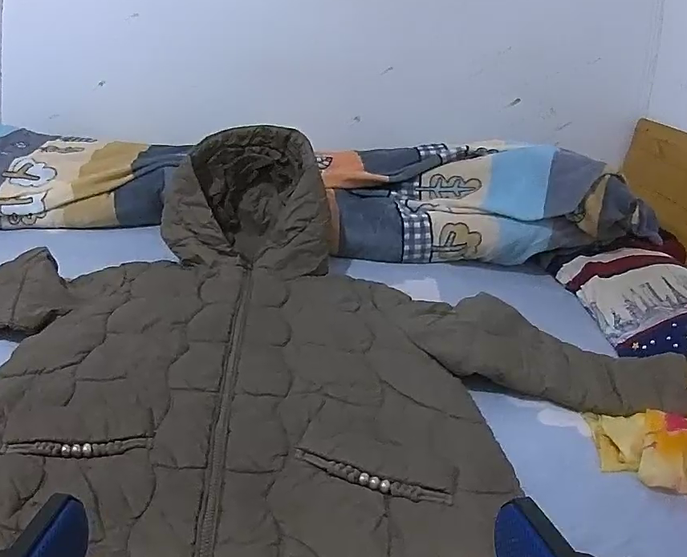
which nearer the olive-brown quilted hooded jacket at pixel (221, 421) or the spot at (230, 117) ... The olive-brown quilted hooded jacket at pixel (221, 421)
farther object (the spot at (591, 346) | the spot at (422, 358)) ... The spot at (591, 346)
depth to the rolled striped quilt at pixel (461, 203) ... 37.1 inches
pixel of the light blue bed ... (582, 517)
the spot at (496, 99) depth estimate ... 50.6 inches
